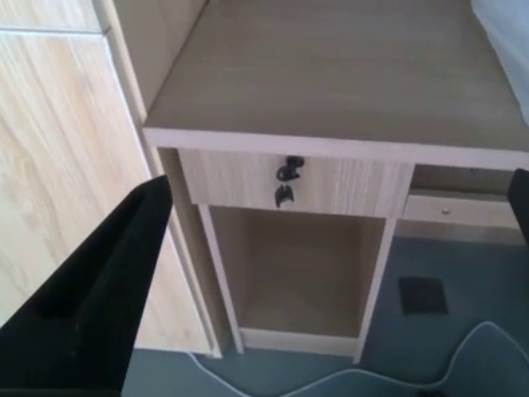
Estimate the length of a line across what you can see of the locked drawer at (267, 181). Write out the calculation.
Physical size ~ 28.9 cm
Opposite edges: (185, 176), (406, 191)
Size in pixels = sqrt((406 - 185)**2 + (191 - 176)**2) = 222 px
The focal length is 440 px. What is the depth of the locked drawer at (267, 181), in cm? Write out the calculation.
Depth = focal length * physical size / size in pixels = 440 * 28.9 / 222 = 57.3 cm
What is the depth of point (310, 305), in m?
1.005
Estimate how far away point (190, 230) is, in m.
0.693
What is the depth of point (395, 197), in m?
0.576
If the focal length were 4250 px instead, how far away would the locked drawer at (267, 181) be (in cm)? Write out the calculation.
Depth = focal length * physical size / size in pixels = 4250 * 28.9 / 222 = 553.3 cm
